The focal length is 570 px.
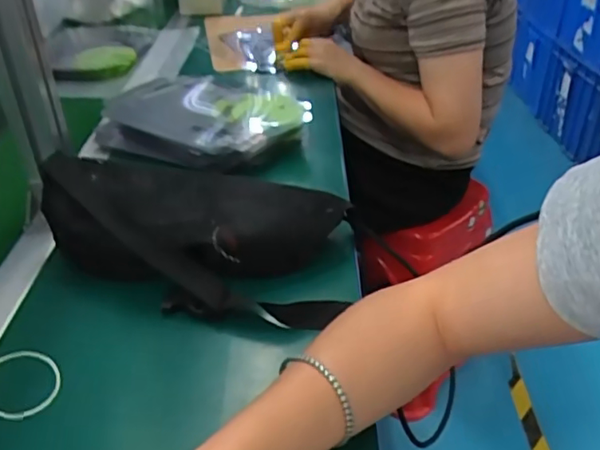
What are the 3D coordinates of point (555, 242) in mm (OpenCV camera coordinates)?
(137, 10, 298)

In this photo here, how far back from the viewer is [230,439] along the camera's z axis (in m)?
0.291

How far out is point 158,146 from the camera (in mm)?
682

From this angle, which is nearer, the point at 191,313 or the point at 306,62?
the point at 191,313

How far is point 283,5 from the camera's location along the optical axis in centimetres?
115.3

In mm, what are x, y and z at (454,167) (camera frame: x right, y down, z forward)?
(273, -101, 993)

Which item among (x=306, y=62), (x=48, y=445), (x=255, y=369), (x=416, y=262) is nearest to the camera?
(x=48, y=445)

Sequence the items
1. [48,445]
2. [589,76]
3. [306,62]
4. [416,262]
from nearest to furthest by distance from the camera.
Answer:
1. [48,445]
2. [306,62]
3. [416,262]
4. [589,76]

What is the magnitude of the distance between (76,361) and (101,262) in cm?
10.0

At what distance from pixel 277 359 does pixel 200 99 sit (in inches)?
15.58

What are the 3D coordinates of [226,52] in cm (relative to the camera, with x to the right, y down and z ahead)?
(-12.2, -28.6, 95.1)

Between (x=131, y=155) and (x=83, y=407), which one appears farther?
(x=131, y=155)

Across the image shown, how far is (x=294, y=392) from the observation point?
32.8 centimetres

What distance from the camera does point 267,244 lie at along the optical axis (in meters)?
0.524

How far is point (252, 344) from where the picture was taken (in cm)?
47.3

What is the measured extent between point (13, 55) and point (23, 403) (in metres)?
0.280

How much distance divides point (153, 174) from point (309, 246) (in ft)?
0.528

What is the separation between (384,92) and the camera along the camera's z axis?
0.915 meters

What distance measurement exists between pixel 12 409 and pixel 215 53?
0.681 meters

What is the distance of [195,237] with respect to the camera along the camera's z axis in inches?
19.59

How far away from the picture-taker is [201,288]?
489 millimetres

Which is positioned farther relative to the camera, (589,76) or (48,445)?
(589,76)

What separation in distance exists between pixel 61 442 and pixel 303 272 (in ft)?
0.788
